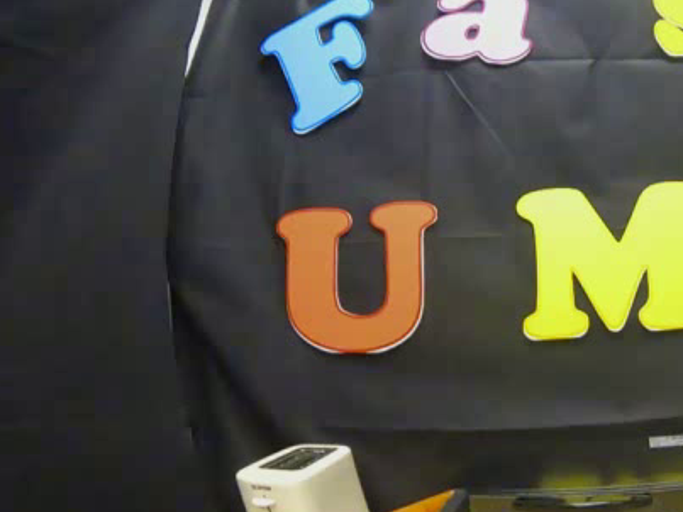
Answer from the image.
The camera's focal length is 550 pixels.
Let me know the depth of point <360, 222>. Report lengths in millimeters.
1008 millimeters

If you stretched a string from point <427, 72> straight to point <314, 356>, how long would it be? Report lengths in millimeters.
650 millimeters

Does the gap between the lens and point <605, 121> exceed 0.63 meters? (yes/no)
yes

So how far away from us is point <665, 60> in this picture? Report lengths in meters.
0.855 meters

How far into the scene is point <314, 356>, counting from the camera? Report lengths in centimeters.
97.7 centimeters

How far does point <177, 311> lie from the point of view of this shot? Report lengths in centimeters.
105.3 centimeters

